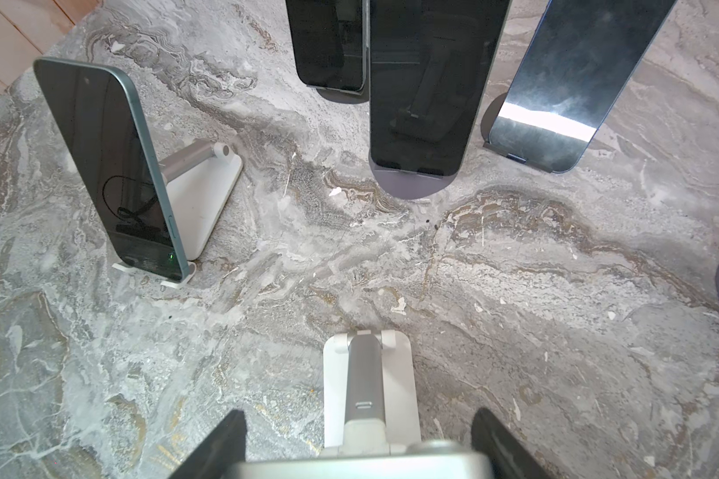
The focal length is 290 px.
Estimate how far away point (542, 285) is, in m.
0.23
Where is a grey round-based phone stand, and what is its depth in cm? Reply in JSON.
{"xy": [405, 185], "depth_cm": 27.5}
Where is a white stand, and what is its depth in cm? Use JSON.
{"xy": [399, 380], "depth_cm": 20.7}
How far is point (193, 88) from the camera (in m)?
0.35
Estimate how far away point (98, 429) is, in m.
0.23
